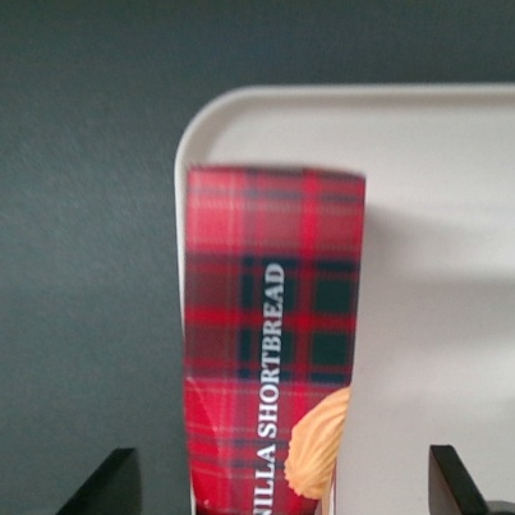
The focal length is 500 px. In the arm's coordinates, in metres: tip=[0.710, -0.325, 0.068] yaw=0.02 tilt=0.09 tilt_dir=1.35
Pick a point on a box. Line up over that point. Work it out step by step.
Box: at (270, 361)
Going straight down, the gripper lands at: (281, 450)
Gap right in the picture ≈ -0.001 m
Gap up in the picture ≈ 0.036 m
Picture right, in the arm's axes = (cos(yaw), sin(yaw)) = (cos(0.02), sin(0.02)) = (1.000, 0.020)
Picture up, in the arm's axes = (-sin(yaw), cos(yaw)) = (-0.020, 1.000)
Move = gap right × picture right + gap up × picture up = -0.001 × (1.000, 0.020) + 0.036 × (-0.020, 1.000) = (-0.002, 0.036) m
Target = tip + move = (0.710, -0.325) + (-0.002, 0.036) = (0.708, -0.289) m
Length of the move = √((-0.002)² + 0.036²) = 0.036 m
Lined up before the move (within 0.02 m)? 0.036 ≥ 0.02, so no
